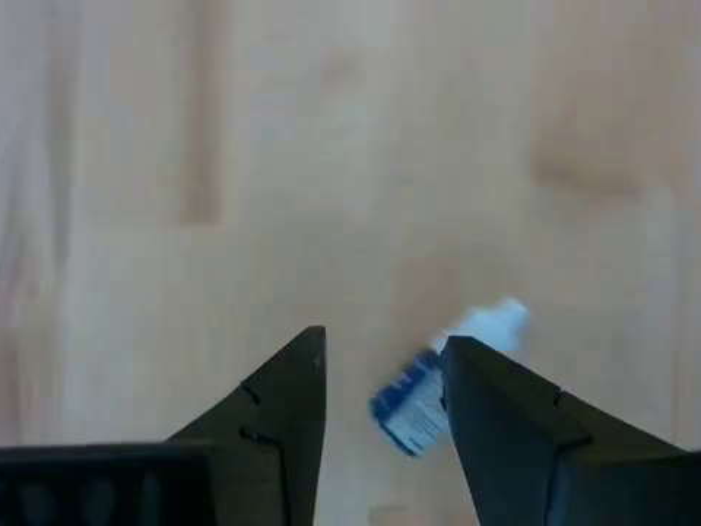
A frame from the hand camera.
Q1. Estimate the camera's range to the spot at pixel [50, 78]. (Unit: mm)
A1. Approximately 132 millimeters.

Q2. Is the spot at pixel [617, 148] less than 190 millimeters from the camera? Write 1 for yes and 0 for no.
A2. 1

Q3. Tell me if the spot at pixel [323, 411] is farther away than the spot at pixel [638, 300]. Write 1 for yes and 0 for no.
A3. 0

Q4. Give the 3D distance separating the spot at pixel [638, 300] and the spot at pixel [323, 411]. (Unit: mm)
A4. About 102 millimeters, straight-line.

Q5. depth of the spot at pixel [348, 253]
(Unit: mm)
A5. The depth is 135 millimeters.

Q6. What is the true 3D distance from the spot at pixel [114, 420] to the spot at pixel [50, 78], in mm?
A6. Somewhere around 99 millimeters.

